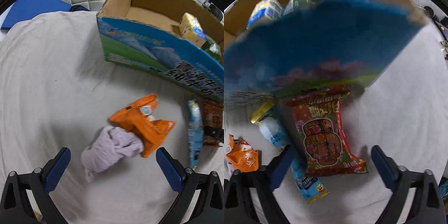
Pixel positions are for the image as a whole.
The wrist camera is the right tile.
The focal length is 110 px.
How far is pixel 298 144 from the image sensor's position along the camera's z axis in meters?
0.132

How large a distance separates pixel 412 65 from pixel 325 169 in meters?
0.189

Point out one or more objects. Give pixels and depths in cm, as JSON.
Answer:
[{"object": "red snack bag", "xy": [326, 135], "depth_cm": 10.6}, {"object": "light blue snack bag", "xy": [277, 132], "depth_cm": 12.4}]

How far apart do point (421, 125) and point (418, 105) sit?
3.0 cm

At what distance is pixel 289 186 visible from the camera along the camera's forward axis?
13.2 centimetres

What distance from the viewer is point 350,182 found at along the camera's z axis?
126 millimetres

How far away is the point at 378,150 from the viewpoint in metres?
0.096

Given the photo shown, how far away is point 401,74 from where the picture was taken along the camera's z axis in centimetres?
12.2

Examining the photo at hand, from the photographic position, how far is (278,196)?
0.132 meters

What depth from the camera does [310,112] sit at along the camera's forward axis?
106 mm

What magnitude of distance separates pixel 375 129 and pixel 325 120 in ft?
0.208

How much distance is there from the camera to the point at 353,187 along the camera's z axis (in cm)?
12.6

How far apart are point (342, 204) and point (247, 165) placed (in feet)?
0.607

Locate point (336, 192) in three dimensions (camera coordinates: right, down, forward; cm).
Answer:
(0.1, 12.1, 12.7)

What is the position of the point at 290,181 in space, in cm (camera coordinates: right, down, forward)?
(-7.2, 11.1, 13.2)
